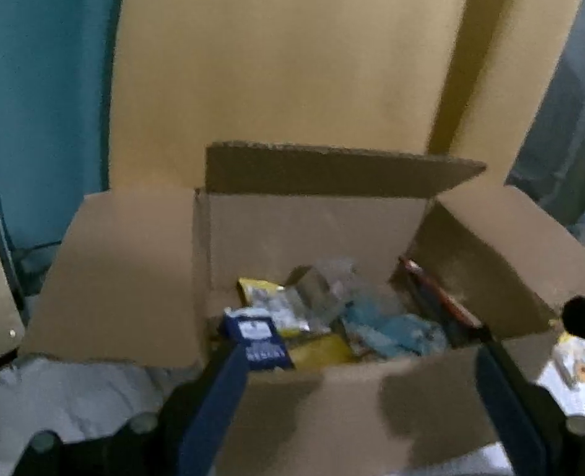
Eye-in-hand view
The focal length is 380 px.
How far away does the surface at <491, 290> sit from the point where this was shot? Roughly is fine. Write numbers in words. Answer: Thirty-three centimetres
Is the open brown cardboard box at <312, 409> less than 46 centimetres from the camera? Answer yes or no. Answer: Yes
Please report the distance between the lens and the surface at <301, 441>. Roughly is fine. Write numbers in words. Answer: Twenty centimetres
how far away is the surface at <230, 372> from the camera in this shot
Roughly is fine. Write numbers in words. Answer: Ten centimetres
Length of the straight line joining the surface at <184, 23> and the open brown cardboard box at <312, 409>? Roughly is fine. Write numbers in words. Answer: Twenty-nine centimetres
